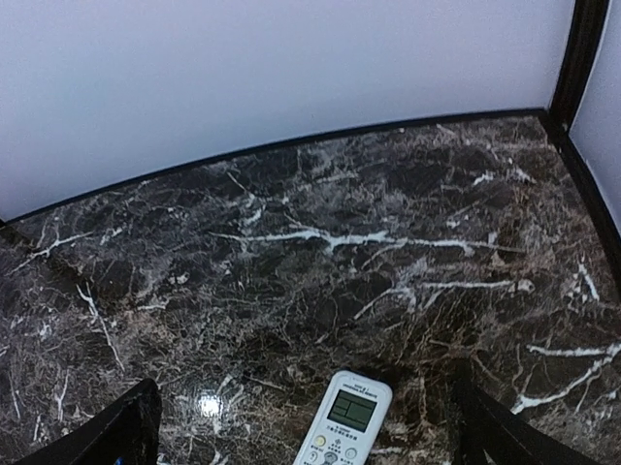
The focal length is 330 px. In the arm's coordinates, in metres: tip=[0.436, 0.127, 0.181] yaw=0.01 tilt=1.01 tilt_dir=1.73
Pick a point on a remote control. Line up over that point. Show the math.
Remote control: pixel (342, 435)
Where the gripper would land: (353, 409)
Gap right in the picture ~ -0.009 m
Gap up in the picture ~ -0.020 m
Picture right, in the arm's axes = (cos(yaw), sin(yaw)) = (cos(0.01), sin(0.01)) = (1.000, 0.010)
Picture up, in the arm's axes = (-sin(yaw), cos(yaw)) = (-0.010, 1.000)
Move = gap right * picture right + gap up * picture up = -0.009 * (1.000, 0.010) + (-0.020) * (-0.010, 1.000) = (-0.009, -0.020) m
Goal = tip + move = (0.436, 0.127) + (-0.009, -0.020) = (0.427, 0.107) m
Distance to move = sqrt((-0.009)**2 + (-0.020)**2) = 0.022 m
Lined up to begin with (within 0.02 m)? 0.022 >= 0.02, so no
